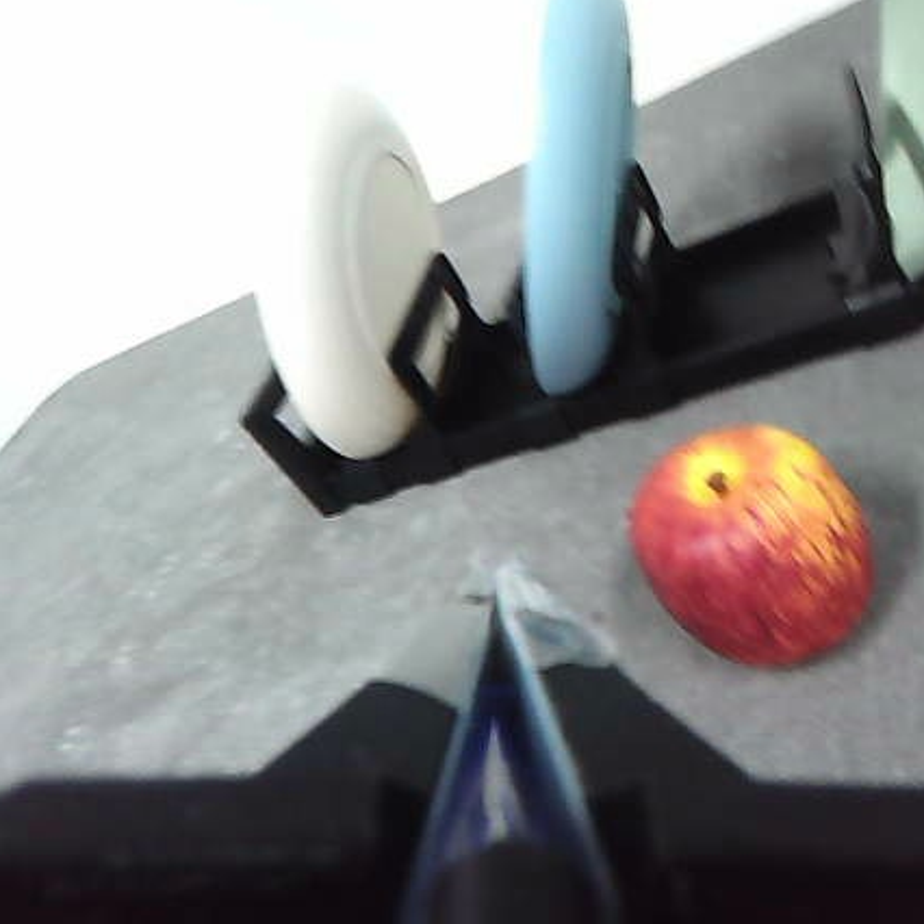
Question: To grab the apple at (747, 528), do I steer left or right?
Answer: The apple at (747, 528)? right.

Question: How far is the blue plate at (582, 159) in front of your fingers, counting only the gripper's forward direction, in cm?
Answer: Around 25.7 cm forward.

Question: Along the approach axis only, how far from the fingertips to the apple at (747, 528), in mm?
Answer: I'd say 142 mm.

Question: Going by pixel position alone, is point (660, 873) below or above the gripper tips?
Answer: Point (660, 873) appears below the gripper tips in the photo.

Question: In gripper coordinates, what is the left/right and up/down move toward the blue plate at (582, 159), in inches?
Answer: It's 1.3 in to the right and 1.0 in up.

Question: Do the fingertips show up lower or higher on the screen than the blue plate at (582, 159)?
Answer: In the image, the fingertips appear lower than the blue plate at (582, 159).

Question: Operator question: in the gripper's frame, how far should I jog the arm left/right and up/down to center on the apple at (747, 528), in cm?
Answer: In gripper coordinates, pointing the fingers straight at the apple at (747, 528) calls for a shift of 7.5 cm to the right and 6.8 cm down.

